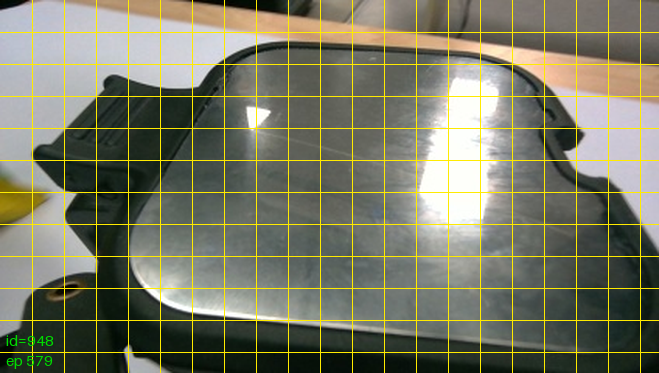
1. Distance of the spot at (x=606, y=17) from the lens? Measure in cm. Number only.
124.9
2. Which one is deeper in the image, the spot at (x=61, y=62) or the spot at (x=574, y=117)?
spot at (x=61, y=62)
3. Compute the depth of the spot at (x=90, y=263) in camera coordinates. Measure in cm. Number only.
17.3
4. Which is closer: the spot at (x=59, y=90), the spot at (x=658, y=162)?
spot at (x=658, y=162)
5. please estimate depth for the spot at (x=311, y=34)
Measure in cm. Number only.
32.9
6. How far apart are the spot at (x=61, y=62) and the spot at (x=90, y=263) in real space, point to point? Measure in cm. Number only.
23.9
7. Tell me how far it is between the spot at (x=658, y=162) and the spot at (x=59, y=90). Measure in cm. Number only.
42.4
